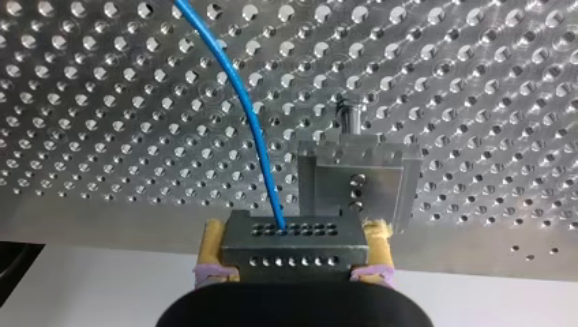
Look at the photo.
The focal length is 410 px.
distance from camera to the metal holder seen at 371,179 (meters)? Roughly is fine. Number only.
0.15
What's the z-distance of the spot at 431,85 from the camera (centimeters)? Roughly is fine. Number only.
24
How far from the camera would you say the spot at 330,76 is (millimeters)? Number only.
247
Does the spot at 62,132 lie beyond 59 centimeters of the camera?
No.
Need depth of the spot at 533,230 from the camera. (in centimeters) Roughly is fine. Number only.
31
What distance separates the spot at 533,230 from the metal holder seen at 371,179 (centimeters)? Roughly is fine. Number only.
23
